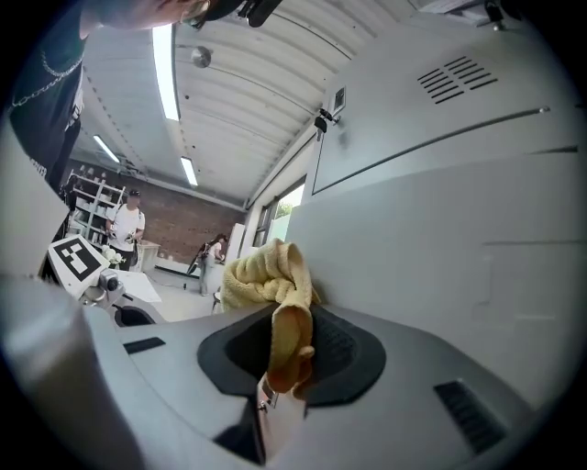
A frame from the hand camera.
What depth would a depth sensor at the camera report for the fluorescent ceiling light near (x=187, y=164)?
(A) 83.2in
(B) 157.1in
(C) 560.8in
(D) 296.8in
(A)
